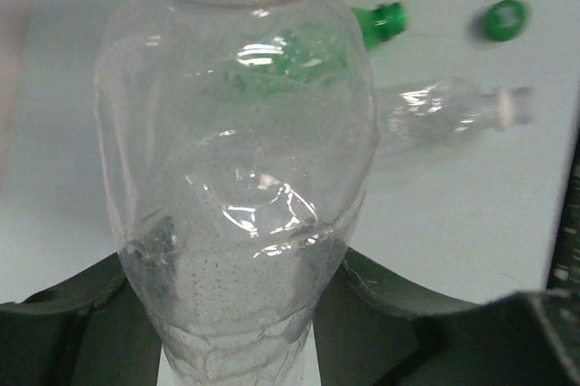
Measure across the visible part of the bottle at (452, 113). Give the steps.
True size ≈ 5.7 cm
Opposite edges: (447, 78), (457, 145)
Size in the image = √((457 - 447)² + (145 - 78)²) = 68 px
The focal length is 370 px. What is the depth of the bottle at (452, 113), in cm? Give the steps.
Distance = focal length · true size / size in the image = 370 · 5.7 / 68 = 31.0 cm
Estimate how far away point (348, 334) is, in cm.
8.4
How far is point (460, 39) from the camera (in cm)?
30.7
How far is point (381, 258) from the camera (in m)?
0.325
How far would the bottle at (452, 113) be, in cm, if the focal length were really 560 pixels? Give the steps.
Distance = focal length · true size / size in the image = 560 · 5.7 / 68 = 46.9 cm
